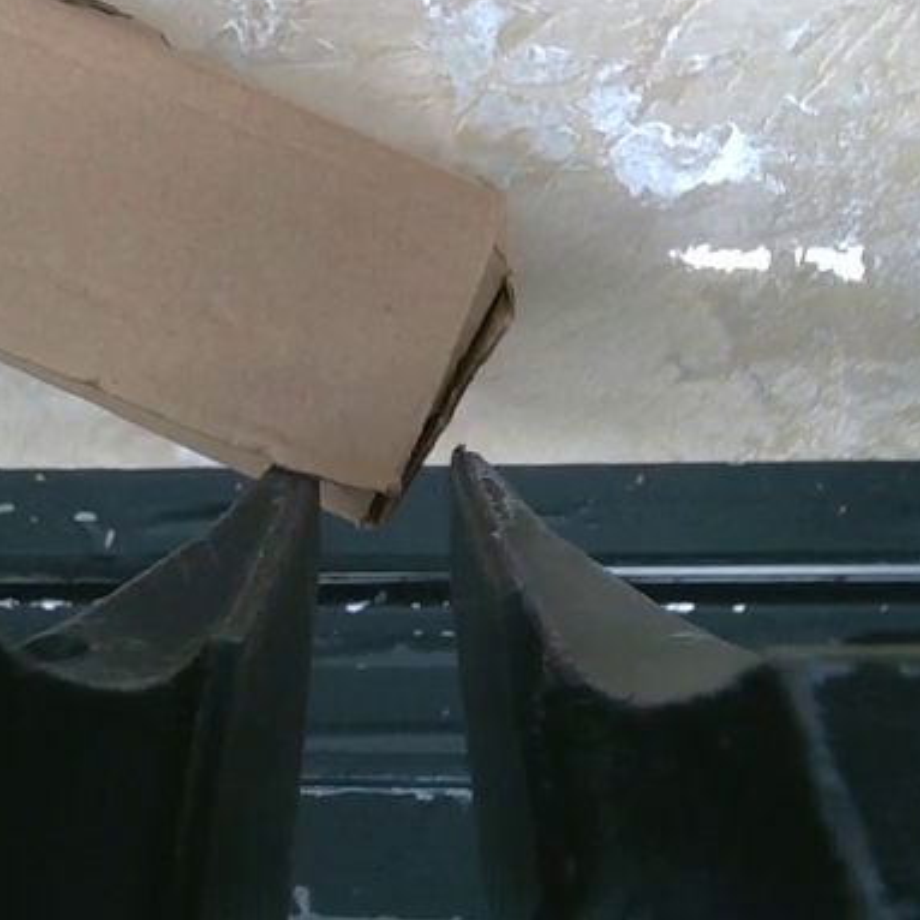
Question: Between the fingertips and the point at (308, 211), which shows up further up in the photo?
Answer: the point at (308, 211)

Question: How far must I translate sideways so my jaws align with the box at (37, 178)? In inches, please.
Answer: 2.0 left

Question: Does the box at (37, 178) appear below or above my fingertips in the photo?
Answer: above

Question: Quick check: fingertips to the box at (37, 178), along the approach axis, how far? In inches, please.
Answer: 1.0

